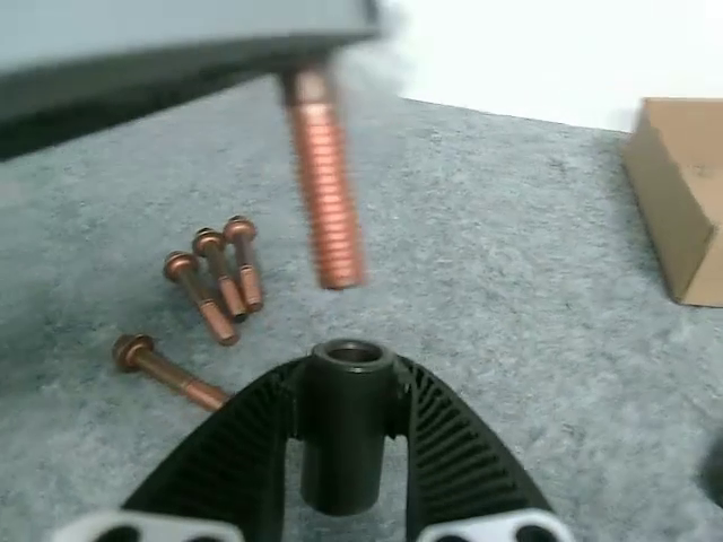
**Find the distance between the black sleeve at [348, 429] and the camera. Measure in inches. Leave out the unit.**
4.1

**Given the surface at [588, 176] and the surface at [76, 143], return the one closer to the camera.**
surface at [588, 176]

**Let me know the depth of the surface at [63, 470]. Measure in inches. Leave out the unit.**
8.6

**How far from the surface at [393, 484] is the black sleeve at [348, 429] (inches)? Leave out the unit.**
4.6

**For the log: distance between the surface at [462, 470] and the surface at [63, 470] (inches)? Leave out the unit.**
8.1

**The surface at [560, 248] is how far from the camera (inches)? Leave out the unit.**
12.6

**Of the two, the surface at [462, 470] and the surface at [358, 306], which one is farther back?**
surface at [358, 306]

